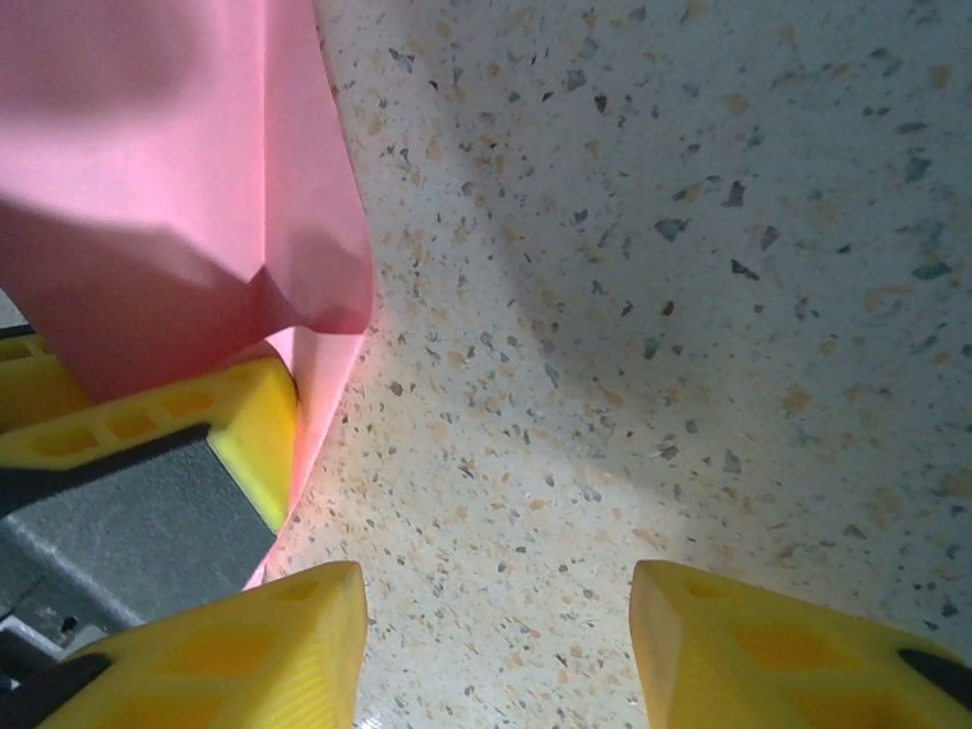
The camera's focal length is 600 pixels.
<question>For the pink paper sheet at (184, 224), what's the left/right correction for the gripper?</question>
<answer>It's 7.2 cm to the left.</answer>
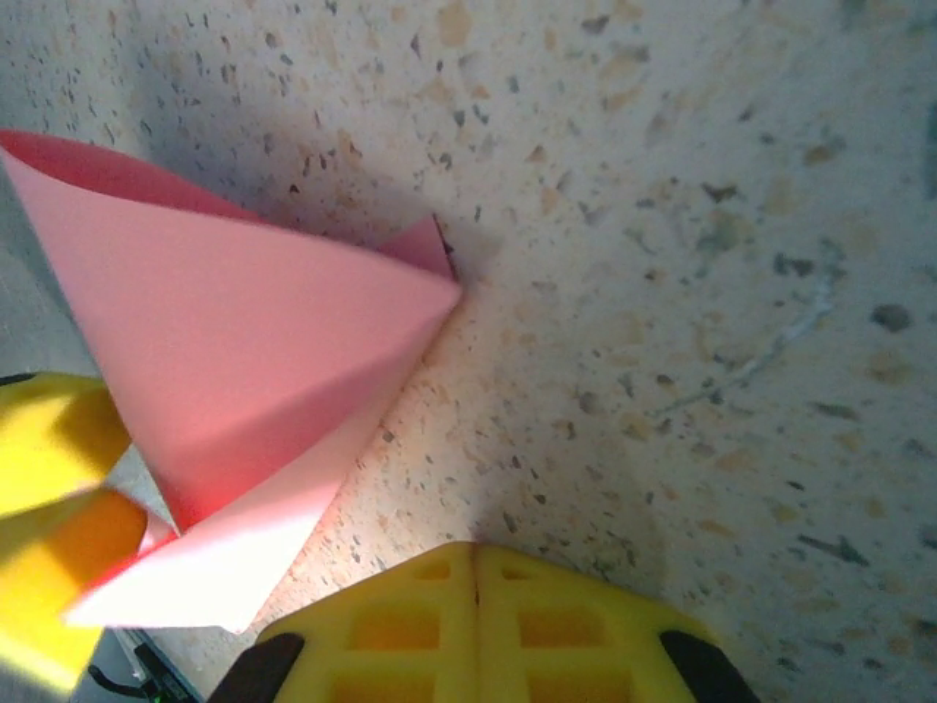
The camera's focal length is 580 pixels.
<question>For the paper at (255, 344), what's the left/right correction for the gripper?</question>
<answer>It's 3.4 cm to the left.</answer>
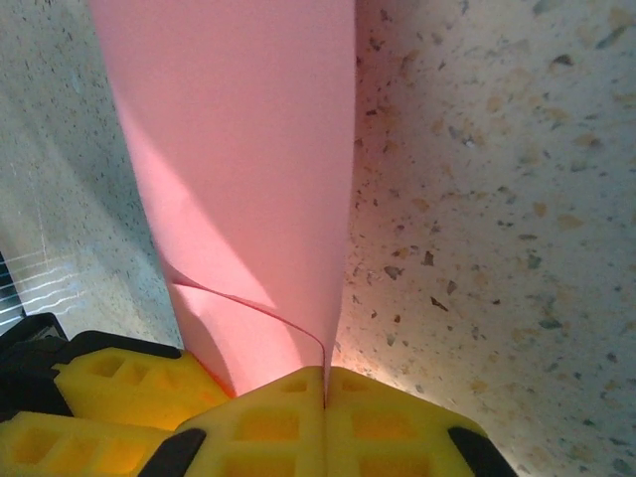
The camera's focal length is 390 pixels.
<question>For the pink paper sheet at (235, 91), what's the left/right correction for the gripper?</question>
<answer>It's 2.2 cm to the left.</answer>
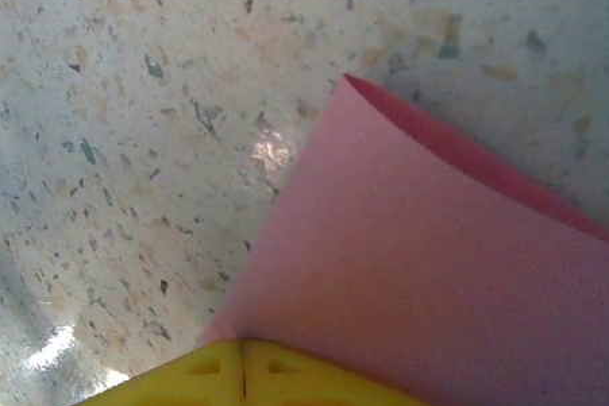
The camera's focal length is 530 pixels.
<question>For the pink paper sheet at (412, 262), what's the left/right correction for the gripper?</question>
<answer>It's 2.0 cm to the right.</answer>
